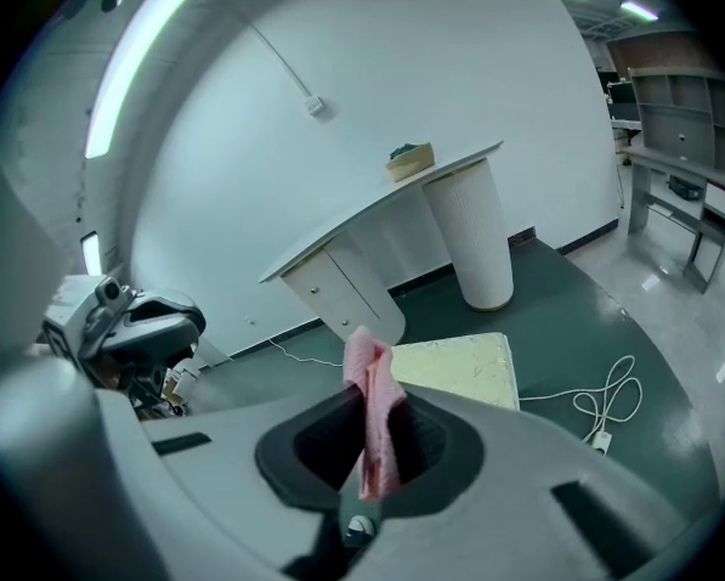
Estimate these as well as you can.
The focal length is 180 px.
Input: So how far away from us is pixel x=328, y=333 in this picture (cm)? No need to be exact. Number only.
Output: 158
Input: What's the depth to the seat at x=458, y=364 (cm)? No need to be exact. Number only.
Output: 37
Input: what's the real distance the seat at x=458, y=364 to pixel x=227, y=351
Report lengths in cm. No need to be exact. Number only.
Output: 319
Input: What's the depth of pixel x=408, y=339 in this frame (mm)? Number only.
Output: 1059
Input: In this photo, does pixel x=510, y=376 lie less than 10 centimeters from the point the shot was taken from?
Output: Nope
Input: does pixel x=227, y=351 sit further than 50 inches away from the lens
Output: Yep
